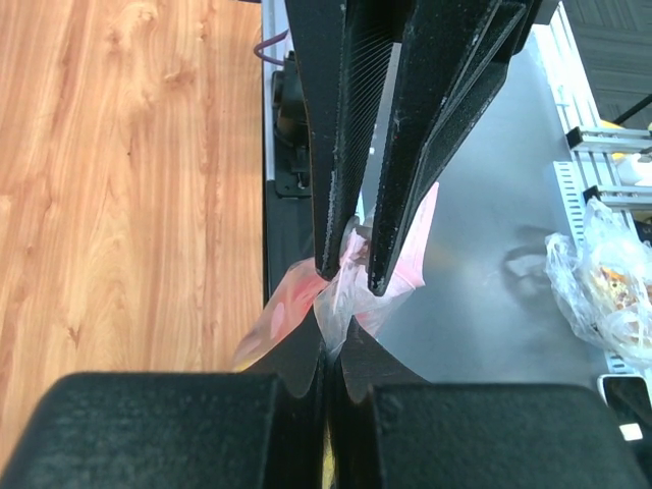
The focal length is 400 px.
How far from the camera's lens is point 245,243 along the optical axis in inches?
19.68

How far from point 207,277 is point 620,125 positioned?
6.560ft

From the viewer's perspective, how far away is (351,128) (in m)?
0.090

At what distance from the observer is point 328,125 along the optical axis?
0.279 feet

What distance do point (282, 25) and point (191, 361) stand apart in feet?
1.682

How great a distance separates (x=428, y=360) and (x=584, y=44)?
2326 millimetres

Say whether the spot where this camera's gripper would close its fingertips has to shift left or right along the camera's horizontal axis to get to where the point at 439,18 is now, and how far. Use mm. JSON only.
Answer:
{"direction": "right", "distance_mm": 20}

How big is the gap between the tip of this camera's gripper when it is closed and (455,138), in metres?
0.073

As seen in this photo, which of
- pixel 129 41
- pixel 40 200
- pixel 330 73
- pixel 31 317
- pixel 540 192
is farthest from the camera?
pixel 540 192

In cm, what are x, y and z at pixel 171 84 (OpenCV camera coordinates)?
(-22.3, -22.7, 54.7)

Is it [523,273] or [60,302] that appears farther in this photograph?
[523,273]

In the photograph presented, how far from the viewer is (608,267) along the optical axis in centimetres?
55.0

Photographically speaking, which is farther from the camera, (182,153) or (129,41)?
(129,41)

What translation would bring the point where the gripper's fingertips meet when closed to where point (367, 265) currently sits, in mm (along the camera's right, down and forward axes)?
(10, -16, -45)

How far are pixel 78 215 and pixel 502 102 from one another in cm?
65.7

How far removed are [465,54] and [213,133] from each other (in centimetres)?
51.7

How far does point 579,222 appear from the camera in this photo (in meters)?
0.625

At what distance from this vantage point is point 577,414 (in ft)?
0.102

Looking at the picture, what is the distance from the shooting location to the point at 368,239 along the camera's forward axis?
0.324 feet

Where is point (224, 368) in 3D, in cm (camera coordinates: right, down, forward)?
(-12.3, 13.7, 45.0)

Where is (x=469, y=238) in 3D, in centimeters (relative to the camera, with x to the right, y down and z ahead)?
(19.6, -1.2, 57.1)

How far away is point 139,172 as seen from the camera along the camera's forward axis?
49.8 centimetres

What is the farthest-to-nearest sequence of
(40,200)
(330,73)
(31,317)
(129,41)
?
(129,41), (40,200), (31,317), (330,73)

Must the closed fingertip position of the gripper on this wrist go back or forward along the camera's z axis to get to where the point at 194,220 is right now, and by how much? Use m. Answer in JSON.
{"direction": "forward", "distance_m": 0.346}

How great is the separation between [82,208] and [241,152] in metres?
0.206

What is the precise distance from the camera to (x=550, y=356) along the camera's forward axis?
54.2cm

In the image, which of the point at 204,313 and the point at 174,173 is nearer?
the point at 204,313
